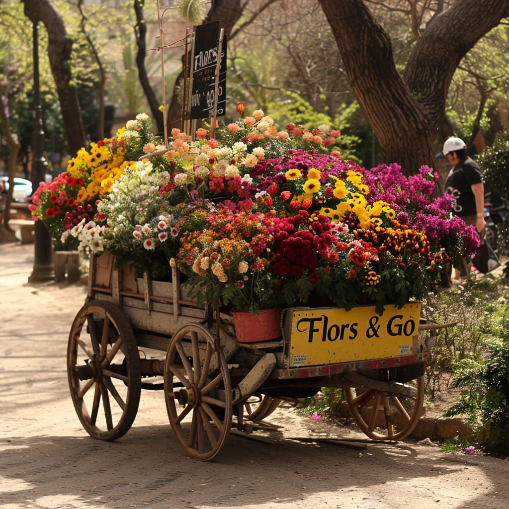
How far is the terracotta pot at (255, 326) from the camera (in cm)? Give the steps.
Edge pixels: (234, 327), (280, 322)
Real size ≈ 25.4 cm
Size in pixels = √((280 − 234)² + (327 − 322)²) = 46 px
Focal length ≈ 1520 px
Depth = focal length × real size ÷ size in pixels = 1520 × 25.4 ÷ 46 = 839.3 cm
